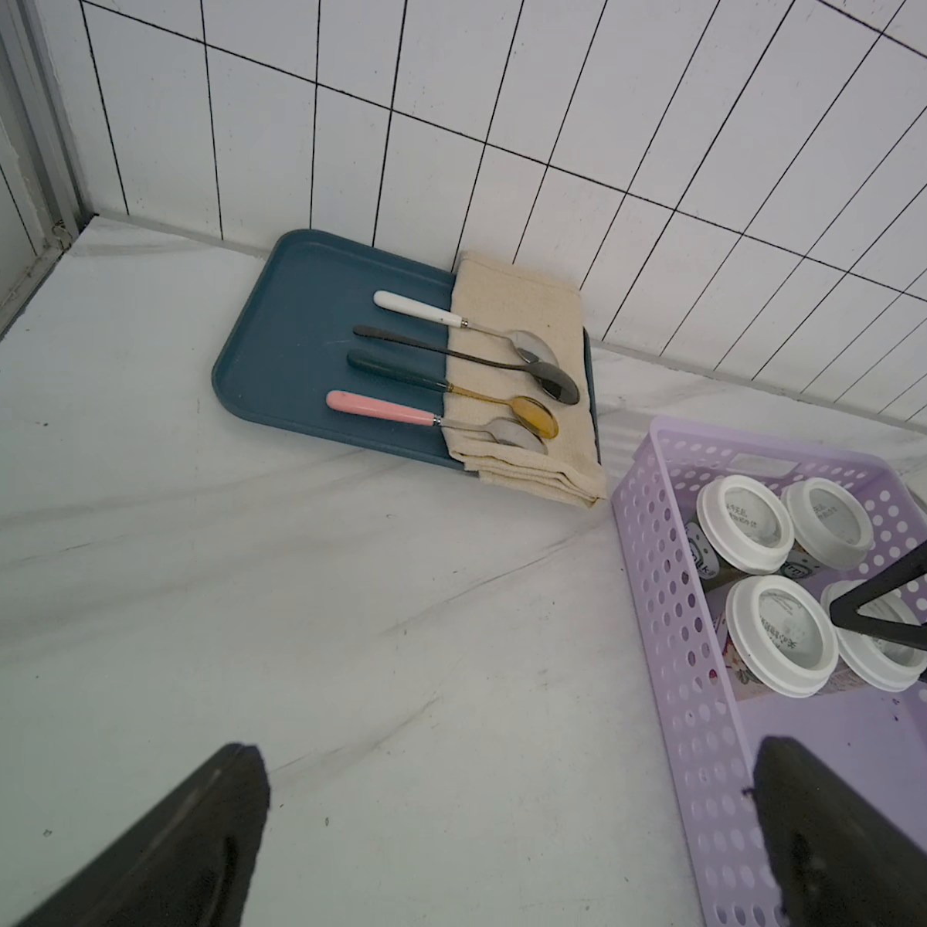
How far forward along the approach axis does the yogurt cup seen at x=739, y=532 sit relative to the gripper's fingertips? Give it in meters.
I'd say 0.233 meters.
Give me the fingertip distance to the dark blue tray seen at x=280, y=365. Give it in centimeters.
Around 37.7 centimeters, I'd say.
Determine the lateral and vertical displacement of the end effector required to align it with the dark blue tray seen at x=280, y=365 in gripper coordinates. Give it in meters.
Move 0.166 meters left and 0.031 meters down.
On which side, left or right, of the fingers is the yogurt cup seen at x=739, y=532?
For the yogurt cup seen at x=739, y=532, it's right.
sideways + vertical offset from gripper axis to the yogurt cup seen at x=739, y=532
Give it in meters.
Shift 0.169 meters right and 0.109 meters down.
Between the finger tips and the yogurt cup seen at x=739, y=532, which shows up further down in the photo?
The finger tips are further down in the photo.
